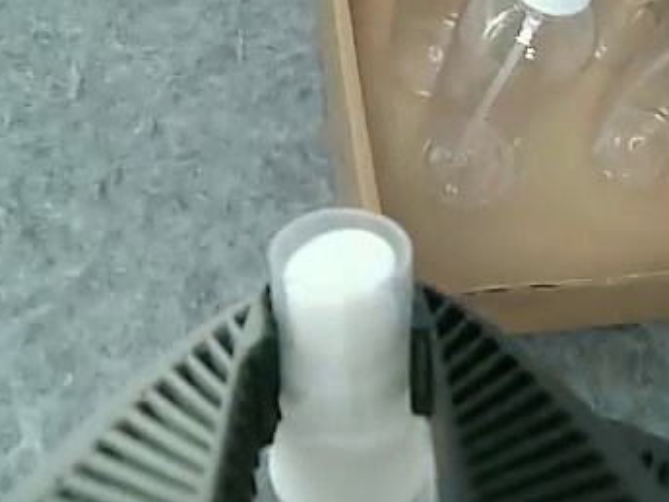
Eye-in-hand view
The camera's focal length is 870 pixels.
If I'm looking through this camera, how far away is pixel column 169, row 272?
35.1 cm
Checking: how far is pixel column 72, row 148 from my camera right now?
36.5 cm
closest to cam between pixel column 235, row 386 and pixel column 35, row 324?
Pixel column 235, row 386
Pixel column 578, row 254 and pixel column 241, row 439: which of them is farther from the lens?
Pixel column 578, row 254
How far is pixel column 235, row 386 to pixel column 35, row 324?
25.5 cm
